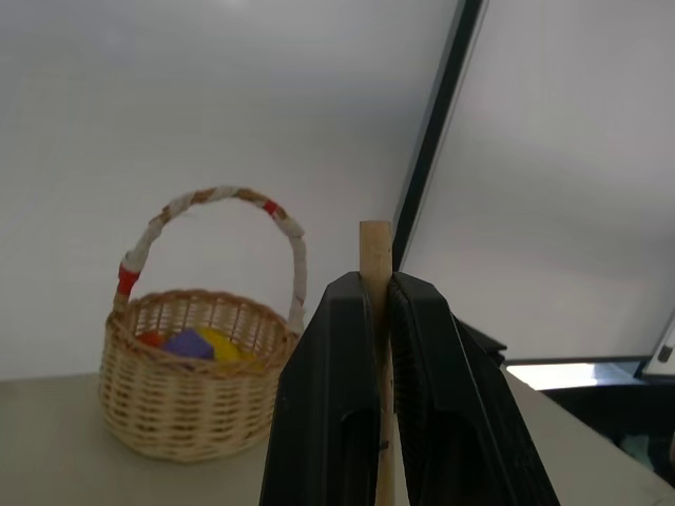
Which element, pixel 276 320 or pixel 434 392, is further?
pixel 276 320

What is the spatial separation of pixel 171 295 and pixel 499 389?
489mm

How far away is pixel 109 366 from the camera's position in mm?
388

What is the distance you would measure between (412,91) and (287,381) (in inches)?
32.77

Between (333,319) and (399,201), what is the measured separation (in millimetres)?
826

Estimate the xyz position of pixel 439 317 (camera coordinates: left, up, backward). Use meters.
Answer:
(-0.018, -0.011, -0.072)

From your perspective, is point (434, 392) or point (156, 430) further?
point (156, 430)

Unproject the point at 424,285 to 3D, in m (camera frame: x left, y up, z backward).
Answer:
(-0.018, -0.006, -0.085)

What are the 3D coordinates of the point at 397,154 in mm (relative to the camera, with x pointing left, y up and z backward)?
(-121, 203, -841)

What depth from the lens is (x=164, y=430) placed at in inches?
14.76

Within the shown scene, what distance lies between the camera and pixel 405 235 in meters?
0.91

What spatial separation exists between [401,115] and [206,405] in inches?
25.54

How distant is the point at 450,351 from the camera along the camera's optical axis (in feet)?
0.22

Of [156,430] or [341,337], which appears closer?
[341,337]

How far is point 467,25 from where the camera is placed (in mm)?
792

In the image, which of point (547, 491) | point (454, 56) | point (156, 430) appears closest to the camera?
point (547, 491)

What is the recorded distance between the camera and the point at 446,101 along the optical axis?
82.9cm

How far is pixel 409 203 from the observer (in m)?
0.89

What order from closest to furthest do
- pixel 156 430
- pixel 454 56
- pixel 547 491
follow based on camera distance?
pixel 547 491
pixel 156 430
pixel 454 56

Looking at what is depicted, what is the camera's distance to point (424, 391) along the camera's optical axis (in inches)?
2.44

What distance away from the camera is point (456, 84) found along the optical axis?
0.82m

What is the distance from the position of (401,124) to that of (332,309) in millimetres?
807

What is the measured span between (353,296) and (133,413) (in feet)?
1.23
